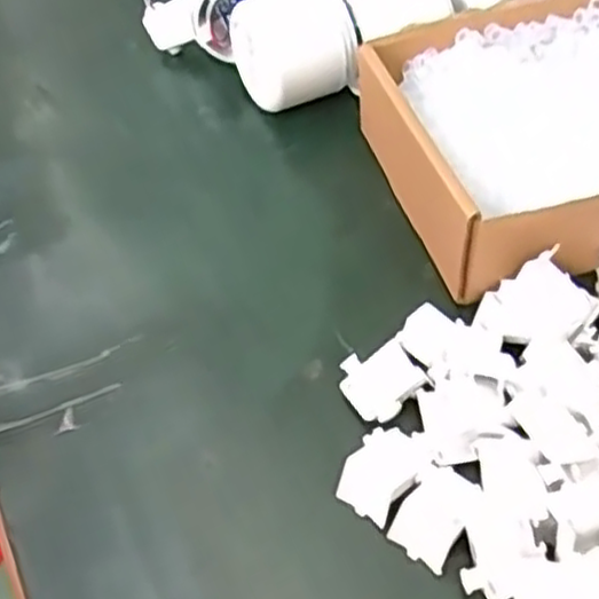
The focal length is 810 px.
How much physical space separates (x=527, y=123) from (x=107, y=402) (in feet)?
0.749

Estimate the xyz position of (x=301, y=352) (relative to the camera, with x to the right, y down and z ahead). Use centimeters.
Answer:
(0.1, 2.2, 33.6)

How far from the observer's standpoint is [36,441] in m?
0.313

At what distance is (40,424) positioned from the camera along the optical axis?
12.54 inches

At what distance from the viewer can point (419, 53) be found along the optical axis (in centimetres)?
39.8

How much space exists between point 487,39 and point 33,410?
275 millimetres

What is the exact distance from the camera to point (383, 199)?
400mm

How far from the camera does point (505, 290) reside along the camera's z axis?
1.124ft

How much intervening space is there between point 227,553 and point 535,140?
23.0 centimetres

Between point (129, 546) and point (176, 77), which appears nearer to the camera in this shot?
point (129, 546)

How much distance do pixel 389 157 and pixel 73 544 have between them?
0.234 m

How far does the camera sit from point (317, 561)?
0.285 m

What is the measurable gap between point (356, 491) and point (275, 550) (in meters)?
0.035

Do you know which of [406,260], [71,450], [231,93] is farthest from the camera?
[231,93]

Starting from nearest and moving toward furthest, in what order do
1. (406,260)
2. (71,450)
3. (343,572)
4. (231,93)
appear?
(343,572) < (71,450) < (406,260) < (231,93)

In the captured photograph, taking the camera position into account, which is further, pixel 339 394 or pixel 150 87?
pixel 150 87

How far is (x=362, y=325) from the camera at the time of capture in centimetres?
34.1

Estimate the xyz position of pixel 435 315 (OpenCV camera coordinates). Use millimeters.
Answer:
(56, 6, 332)

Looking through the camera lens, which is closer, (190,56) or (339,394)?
(339,394)

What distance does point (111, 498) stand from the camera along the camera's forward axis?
30.1 centimetres

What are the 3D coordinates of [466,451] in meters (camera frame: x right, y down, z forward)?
(0.061, 0.056, 0.298)

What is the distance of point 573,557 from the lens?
0.852 feet

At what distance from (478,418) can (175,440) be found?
116 millimetres
